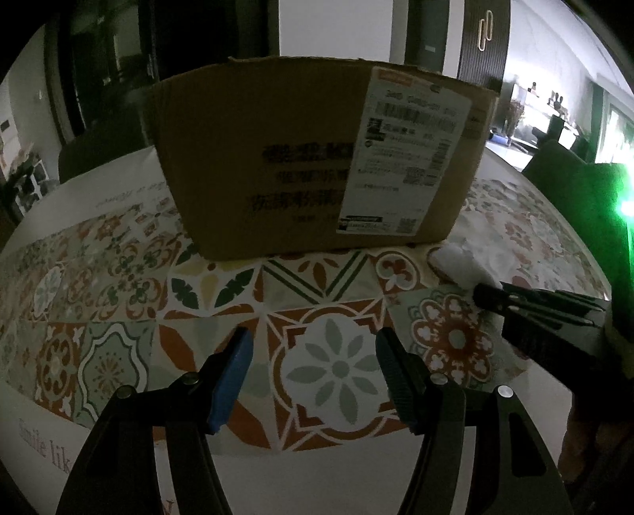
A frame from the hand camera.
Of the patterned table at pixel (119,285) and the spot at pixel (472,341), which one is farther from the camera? The patterned table at pixel (119,285).
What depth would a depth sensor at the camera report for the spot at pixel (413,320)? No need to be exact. 7 inches.
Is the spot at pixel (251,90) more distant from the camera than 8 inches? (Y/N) N.
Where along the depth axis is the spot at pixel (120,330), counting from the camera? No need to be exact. 6 inches.
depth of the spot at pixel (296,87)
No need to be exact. 4 inches.
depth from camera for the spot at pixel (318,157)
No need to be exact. 5 inches.
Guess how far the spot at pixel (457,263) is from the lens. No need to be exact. 7 inches.
